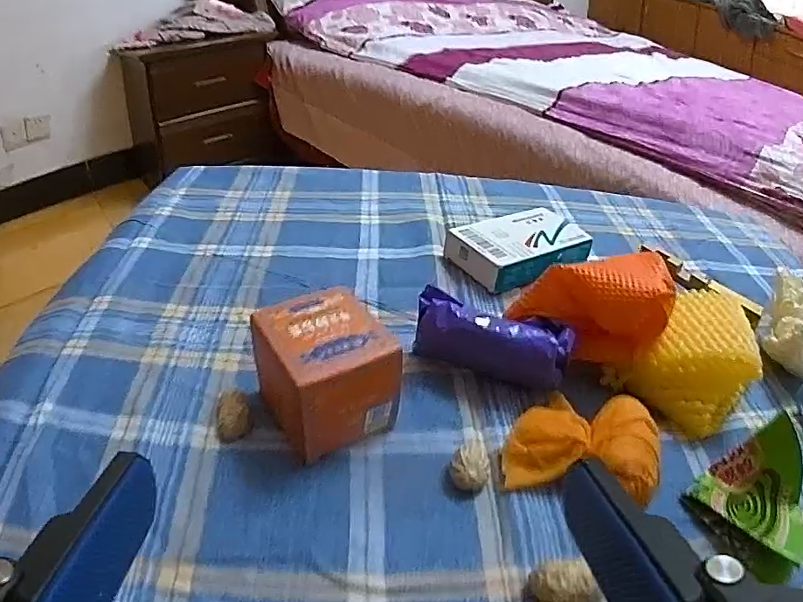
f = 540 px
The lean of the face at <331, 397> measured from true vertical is 3 deg.
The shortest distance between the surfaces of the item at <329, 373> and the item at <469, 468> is 3 cm.
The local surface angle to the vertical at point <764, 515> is 70 deg.
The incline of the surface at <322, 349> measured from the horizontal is 1 deg.
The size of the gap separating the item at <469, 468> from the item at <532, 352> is 4 cm.
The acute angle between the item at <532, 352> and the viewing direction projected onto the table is 77 deg.
